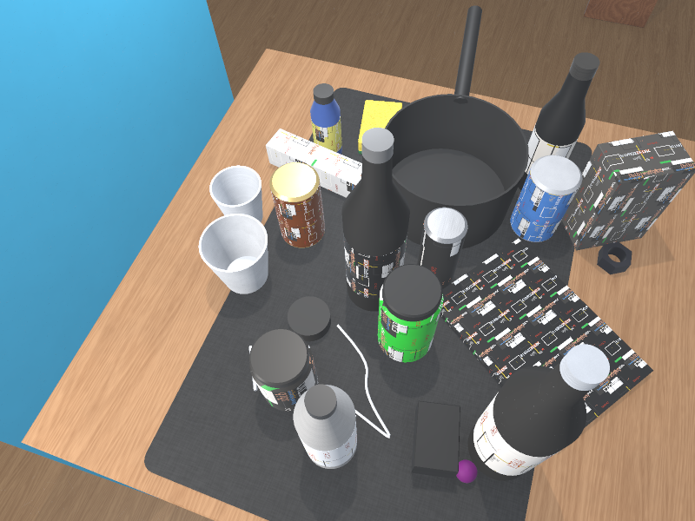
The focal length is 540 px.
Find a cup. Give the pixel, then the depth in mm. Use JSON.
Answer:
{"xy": [238, 191], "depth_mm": 821}

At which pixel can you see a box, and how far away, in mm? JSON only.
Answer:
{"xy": [318, 156], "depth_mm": 832}

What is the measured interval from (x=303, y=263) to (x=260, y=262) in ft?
0.325

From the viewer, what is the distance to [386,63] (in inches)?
91.39

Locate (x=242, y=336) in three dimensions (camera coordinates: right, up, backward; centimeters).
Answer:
(-14.2, -10.3, -73.5)

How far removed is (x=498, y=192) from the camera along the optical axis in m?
0.838

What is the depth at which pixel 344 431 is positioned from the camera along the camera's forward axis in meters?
0.536

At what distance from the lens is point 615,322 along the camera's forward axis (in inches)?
28.81

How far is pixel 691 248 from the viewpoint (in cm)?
78.5

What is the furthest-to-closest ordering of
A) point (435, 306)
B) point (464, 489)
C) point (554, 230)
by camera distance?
1. point (554, 230)
2. point (464, 489)
3. point (435, 306)

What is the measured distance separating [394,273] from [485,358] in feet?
0.613

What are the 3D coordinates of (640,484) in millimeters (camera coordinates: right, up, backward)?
(340, -260, -631)

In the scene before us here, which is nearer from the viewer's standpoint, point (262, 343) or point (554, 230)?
point (262, 343)

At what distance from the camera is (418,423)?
24.78 inches

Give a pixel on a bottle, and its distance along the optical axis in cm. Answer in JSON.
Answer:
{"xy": [326, 118], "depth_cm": 80.4}

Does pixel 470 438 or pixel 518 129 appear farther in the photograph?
pixel 518 129

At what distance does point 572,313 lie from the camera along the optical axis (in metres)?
0.726

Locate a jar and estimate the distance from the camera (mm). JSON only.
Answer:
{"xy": [408, 312], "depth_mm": 589}

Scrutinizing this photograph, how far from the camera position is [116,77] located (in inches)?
32.51

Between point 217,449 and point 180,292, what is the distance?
0.756 ft

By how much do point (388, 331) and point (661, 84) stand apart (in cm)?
214.8
